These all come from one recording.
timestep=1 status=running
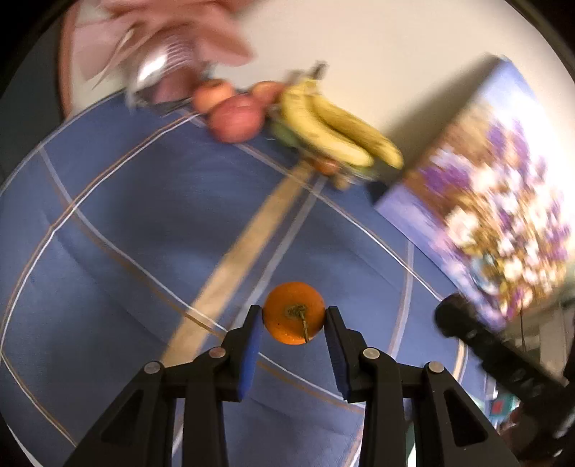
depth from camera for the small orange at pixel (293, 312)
4.3 inches
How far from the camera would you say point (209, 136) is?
11.0 inches
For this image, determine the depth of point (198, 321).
7.2 inches
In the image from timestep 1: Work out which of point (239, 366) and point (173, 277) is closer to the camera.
Point (239, 366)
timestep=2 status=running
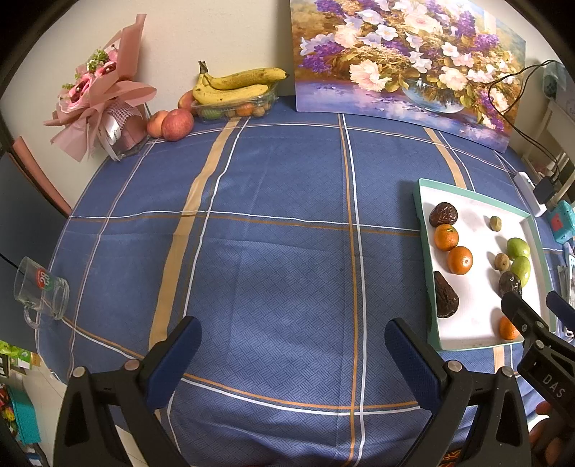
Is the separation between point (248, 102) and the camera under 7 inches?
Nope
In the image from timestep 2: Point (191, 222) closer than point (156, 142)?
Yep
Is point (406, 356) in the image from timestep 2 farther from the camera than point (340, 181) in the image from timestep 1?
Nope
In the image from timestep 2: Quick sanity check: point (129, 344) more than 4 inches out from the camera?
Yep
